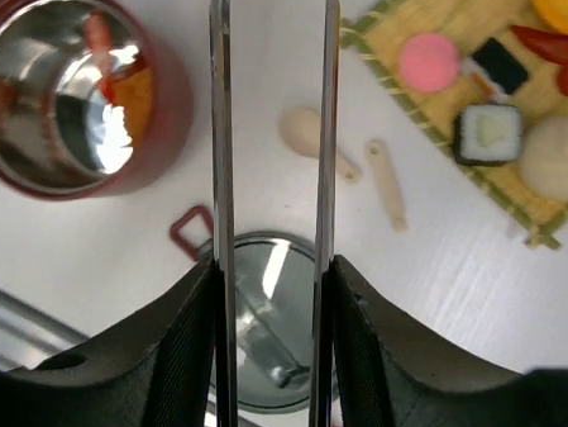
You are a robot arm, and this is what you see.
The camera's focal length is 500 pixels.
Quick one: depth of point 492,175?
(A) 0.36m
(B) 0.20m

A

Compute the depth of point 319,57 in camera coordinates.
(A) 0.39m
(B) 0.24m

A

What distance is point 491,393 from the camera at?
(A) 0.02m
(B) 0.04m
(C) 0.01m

B

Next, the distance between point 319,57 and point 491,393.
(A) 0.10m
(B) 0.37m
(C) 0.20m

B

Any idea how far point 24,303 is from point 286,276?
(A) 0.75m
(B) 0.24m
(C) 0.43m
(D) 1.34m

B

